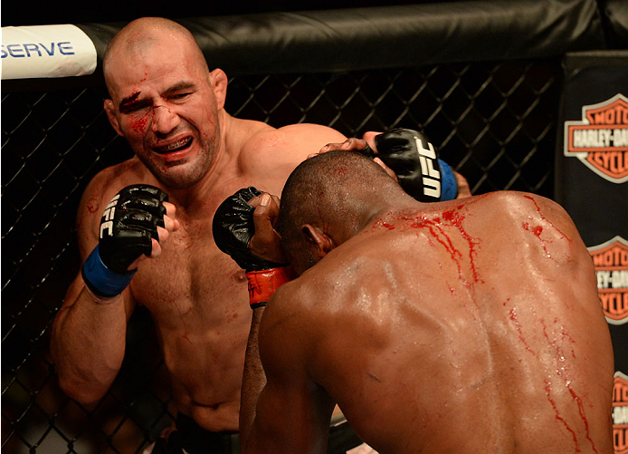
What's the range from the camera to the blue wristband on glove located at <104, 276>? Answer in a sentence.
The depth is 1.80 meters.

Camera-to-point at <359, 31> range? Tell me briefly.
Roughly 2.02 meters from the viewpoint.

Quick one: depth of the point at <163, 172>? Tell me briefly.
1.93 meters or so.

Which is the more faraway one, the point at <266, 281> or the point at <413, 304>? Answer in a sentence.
The point at <266, 281> is the more distant one.

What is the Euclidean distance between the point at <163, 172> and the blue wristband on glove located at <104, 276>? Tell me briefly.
approx 0.22 meters

